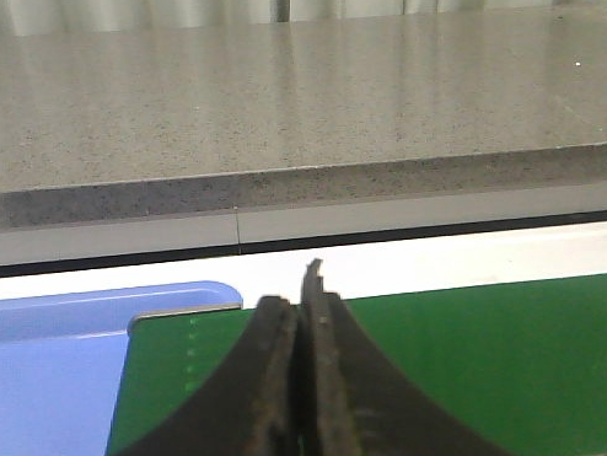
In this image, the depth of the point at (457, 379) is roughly 0.37 metres.
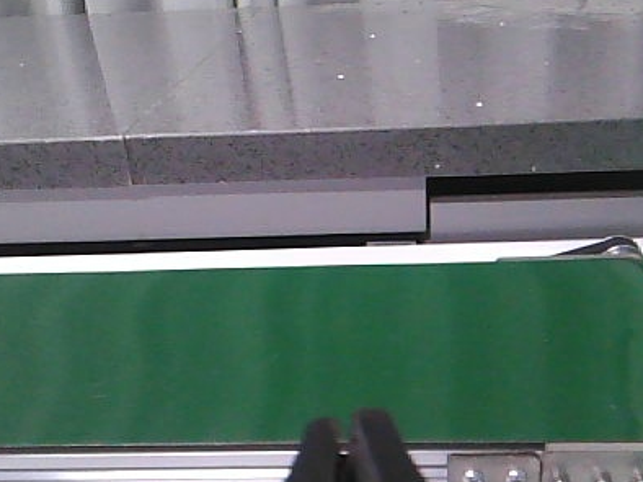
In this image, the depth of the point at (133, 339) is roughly 0.38 metres.
